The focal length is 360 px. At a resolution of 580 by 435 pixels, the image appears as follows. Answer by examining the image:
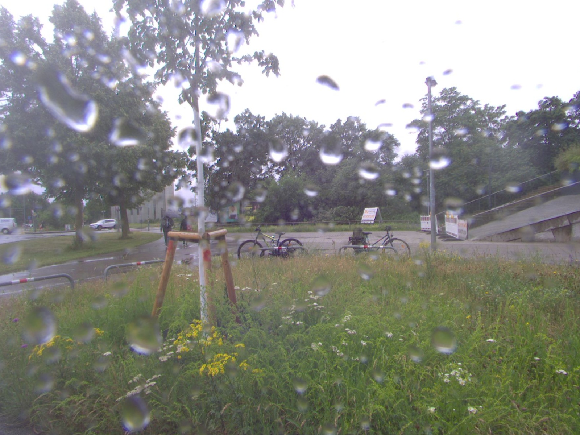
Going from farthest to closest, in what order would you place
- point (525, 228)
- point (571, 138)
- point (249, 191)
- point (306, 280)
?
point (249, 191), point (571, 138), point (525, 228), point (306, 280)

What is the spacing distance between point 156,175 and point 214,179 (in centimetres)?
2347

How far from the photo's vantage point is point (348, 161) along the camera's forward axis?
46.5 meters

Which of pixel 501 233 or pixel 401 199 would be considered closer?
pixel 501 233

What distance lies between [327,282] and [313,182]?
43.2 meters

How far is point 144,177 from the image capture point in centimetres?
2436

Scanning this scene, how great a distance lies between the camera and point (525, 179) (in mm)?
33933

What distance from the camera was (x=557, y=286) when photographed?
4.42 m

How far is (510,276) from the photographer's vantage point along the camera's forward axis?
5.85 meters

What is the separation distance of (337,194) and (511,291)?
126 feet

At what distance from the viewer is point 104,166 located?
1616 centimetres

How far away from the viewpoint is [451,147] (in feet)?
133

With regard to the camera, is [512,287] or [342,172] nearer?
[512,287]

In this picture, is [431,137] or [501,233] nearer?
[431,137]

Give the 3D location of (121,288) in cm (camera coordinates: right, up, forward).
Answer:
(-298, -120, 633)

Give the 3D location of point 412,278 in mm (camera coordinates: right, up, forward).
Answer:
(2056, -992, 5915)

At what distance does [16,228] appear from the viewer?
46.2m

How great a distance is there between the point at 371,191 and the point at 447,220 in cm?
2203

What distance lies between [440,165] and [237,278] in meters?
37.4

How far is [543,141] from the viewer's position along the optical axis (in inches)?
1365

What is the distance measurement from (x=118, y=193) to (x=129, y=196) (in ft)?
6.97

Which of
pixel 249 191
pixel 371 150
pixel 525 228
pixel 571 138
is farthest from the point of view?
pixel 249 191

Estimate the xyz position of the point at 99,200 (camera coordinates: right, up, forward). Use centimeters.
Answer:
(-1512, 129, 2852)
